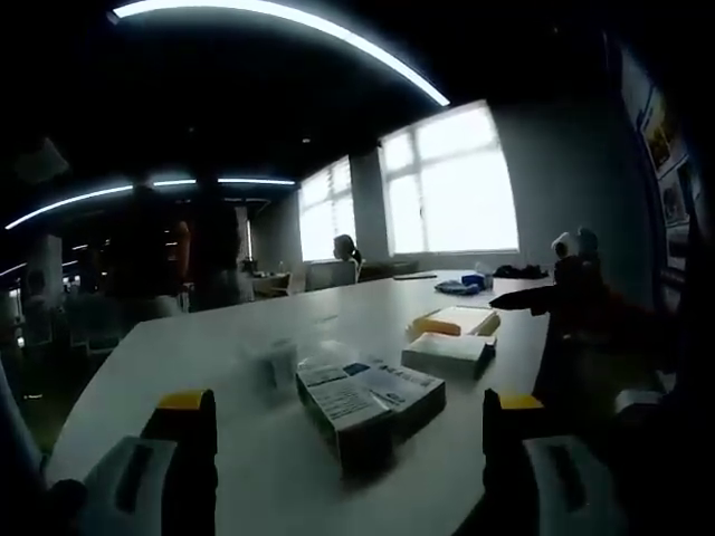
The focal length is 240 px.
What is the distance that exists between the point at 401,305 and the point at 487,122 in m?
2.58

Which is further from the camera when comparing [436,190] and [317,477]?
[436,190]

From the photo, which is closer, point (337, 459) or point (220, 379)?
point (337, 459)

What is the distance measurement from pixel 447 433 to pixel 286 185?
5824 millimetres

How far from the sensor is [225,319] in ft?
2.49

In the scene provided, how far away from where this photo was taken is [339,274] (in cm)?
211.8

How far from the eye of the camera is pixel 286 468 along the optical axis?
158 millimetres

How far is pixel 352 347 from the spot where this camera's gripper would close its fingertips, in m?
0.35

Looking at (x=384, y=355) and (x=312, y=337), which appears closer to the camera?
(x=384, y=355)

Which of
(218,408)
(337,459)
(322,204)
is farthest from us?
(322,204)

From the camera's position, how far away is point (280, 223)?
18.577 ft

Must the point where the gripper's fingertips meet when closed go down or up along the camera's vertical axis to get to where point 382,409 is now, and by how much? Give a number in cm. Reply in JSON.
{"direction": "down", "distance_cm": 5.5}

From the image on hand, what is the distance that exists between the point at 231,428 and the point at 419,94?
11.598ft

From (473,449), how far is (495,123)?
295.0 cm

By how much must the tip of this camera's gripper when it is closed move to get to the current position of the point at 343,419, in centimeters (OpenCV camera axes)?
(-0.6, 5.9, 4.1)

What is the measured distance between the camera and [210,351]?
45.9 centimetres

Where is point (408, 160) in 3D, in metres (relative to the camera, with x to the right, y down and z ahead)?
(0.755, -1.697, 2.909)

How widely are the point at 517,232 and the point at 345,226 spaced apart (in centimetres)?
283.6

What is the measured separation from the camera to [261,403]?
0.879ft

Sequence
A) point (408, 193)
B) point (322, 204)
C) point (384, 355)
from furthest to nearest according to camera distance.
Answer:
point (322, 204)
point (408, 193)
point (384, 355)

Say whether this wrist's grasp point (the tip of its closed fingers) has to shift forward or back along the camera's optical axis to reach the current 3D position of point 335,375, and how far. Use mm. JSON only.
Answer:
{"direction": "forward", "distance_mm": 120}

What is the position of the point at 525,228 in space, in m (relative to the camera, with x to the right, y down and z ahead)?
(1.745, -0.550, 1.890)

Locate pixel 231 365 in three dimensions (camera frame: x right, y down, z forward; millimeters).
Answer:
(-231, 158, 385)

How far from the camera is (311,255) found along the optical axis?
16.466 ft

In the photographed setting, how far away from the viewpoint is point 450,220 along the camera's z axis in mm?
2609

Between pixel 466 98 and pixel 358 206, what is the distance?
7.918ft

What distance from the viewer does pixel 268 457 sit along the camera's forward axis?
0.560 ft
